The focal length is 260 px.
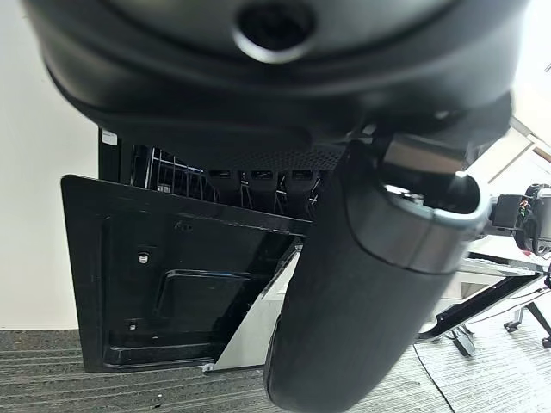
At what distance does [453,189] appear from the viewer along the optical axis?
6.4 centimetres

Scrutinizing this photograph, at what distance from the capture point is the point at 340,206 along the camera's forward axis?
0.204 feet

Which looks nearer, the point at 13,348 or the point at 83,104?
the point at 83,104

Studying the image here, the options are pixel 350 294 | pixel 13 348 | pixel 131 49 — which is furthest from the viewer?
pixel 13 348

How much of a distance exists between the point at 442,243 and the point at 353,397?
0.061 metres

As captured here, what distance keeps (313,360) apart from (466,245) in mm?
54

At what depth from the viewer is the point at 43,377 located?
507mm

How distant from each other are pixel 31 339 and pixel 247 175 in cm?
72.1

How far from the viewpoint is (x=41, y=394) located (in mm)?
490

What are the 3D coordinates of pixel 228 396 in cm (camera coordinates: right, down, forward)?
(-15.0, 44.7, 65.1)

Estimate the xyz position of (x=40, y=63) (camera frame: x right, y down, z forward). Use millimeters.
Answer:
(-236, -146, 241)

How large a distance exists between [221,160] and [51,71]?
0.134 ft

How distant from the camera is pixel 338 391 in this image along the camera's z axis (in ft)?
0.272

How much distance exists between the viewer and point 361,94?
50 mm

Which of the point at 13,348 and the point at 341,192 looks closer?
the point at 341,192

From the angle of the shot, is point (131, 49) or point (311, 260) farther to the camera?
point (311, 260)

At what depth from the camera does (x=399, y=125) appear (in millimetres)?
56

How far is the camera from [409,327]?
0.069 metres

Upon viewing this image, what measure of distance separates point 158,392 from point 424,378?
2.848 ft

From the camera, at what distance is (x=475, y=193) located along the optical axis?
6.2cm

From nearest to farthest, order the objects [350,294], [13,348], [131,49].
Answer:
[131,49] → [350,294] → [13,348]

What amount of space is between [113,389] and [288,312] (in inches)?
26.91

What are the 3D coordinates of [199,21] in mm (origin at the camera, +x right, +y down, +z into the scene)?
(-14, -30, 40)
